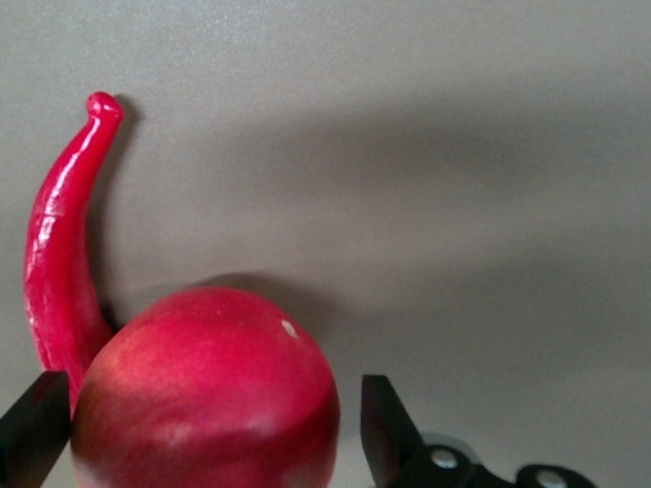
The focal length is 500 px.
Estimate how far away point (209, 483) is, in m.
0.12
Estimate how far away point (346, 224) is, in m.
0.17
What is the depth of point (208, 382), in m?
0.12
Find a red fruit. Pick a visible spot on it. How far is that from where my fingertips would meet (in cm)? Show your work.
Where the fingertips would meet: pixel (219, 385), depth ≈ 16.4 cm
Red fruit: pixel (207, 411), depth ≈ 11.8 cm
Ahead = object depth − fingertip depth = 11.8 − 16.4 = -4.6 cm
Right of the fingertips ≈ 0.0 cm
Down from the fingertips ≈ -1.0 cm
Distance = √(ahead² + right² + down²) = √((-4.6)² + 0.0² + (-1.0)²) = 4.7 cm
